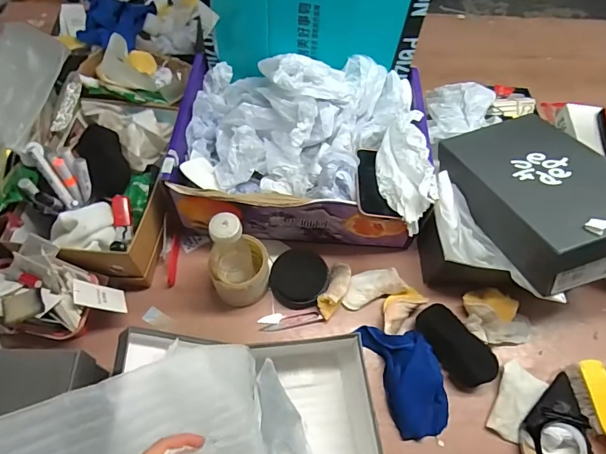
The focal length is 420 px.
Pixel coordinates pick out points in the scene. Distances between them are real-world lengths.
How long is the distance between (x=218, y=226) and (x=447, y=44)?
32.86 inches

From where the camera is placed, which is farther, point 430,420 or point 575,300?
point 575,300

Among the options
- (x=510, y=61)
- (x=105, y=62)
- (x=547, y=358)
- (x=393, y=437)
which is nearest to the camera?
(x=393, y=437)

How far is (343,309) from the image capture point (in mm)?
666

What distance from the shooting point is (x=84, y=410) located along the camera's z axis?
398mm

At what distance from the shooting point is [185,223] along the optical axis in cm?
70.1

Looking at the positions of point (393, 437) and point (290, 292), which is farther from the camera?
point (290, 292)

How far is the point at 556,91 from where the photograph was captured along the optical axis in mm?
961

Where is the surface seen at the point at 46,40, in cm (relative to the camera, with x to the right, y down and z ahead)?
(-40.7, -29.5, 66.0)

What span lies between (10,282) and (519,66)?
114.8 centimetres

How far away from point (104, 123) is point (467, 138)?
25.13 inches

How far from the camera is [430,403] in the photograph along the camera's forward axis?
22.68 inches

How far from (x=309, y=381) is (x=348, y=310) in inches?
4.93

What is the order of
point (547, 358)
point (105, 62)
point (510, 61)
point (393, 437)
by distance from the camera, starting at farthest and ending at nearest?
point (510, 61) > point (105, 62) > point (547, 358) > point (393, 437)

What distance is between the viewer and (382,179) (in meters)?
0.596

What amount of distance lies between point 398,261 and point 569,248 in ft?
0.891

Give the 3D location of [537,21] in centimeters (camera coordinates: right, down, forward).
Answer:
(63.5, -55.6, 112.7)

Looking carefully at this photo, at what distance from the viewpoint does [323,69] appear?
2.167 ft

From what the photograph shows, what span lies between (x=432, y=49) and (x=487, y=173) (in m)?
0.527

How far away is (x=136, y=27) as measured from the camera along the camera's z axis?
33.01 inches

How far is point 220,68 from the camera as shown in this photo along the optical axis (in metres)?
0.746

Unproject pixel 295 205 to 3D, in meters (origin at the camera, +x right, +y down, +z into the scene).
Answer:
(-0.011, -0.031, 0.602)
